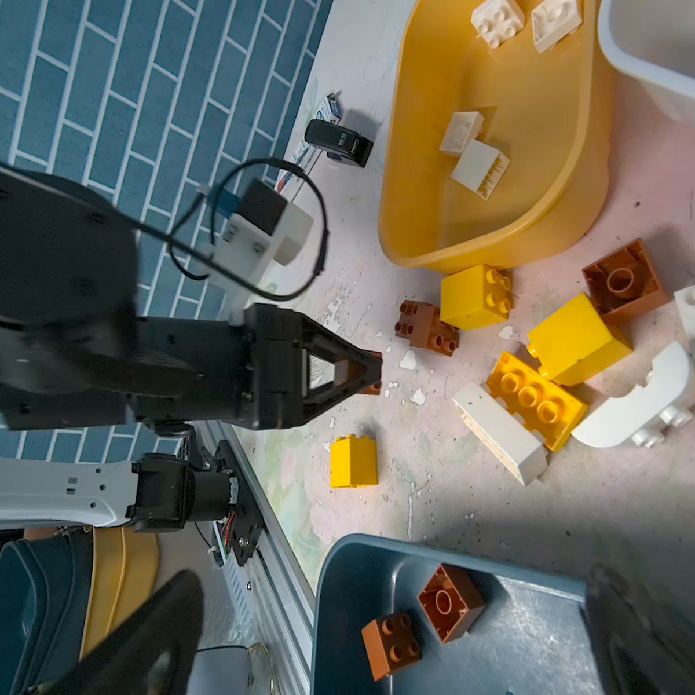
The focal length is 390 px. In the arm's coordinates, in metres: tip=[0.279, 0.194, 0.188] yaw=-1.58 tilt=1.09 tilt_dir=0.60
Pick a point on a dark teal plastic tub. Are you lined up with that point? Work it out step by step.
Dark teal plastic tub: pixel (522, 653)
Spot straight below the gripper: (626, 546)
Gap right in the image ≈ -0.068 m
Gap up in the image ≈ -0.059 m
Image right, in the arm's axes = (cos(yaw), sin(yaw)) = (cos(-1.58), sin(-1.58)) = (-0.009, -1.000)
Image up, in the arm's axes = (-sin(yaw), cos(yaw)) = (1.000, -0.009)
Move = gap right · image right + gap up · image up = -0.068 · (-0.009, -1.000) + (-0.059) · (1.000, -0.009) = (-0.058, 0.069) m
Goal = tip + move = (0.279, 0.194) + (-0.058, 0.069) = (0.221, 0.263) m
Length of the move = √((-0.058)² + 0.069²) = 0.090 m
Lined up (within 0.02 m)? 0.090 ≥ 0.02, so no
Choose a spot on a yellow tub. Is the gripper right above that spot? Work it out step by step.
Yellow tub: pixel (541, 97)
Spot straight below the gripper: (626, 546)
Gap right in the image ≈ 0.002 m
Gap up in the image ≈ 0.294 m
Image right, in the arm's axes = (cos(yaw), sin(yaw)) = (cos(-1.58), sin(-1.58)) = (-0.009, -1.000)
Image up, in the arm's axes = (-sin(yaw), cos(yaw)) = (1.000, -0.009)
Move = gap right · image right + gap up · image up = 0.002 · (-0.009, -1.000) + 0.294 · (1.000, -0.009) = (0.294, -0.005) m
Goal = tip + move = (0.279, 0.194) + (0.294, -0.005) = (0.573, 0.189) m
Length of the move = √(0.294² + (-0.005)²) = 0.294 m
Lined up (within 0.02 m)? 0.294 ≥ 0.02, so no
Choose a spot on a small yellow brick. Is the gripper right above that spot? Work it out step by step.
Small yellow brick: pixel (355, 450)
Spot straight below the gripper: (626, 546)
Gap right in the image ≈ -0.201 m
Gap up in the image ≈ 0.066 m
Image right, in the arm's axes = (cos(yaw), sin(yaw)) = (cos(-1.58), sin(-1.58)) = (-0.009, -1.000)
Image up, in the arm's axes = (-sin(yaw), cos(yaw)) = (1.000, -0.009)
Move = gap right · image right + gap up · image up = -0.201 · (-0.009, -1.000) + 0.066 · (1.000, -0.009) = (0.068, 0.200) m
Goal = tip + move = (0.279, 0.194) + (0.068, 0.200) = (0.347, 0.394) m
Length of the move = √(0.068² + 0.200²) = 0.211 m
Lined up (within 0.02 m)? 0.211 ≥ 0.02, so no
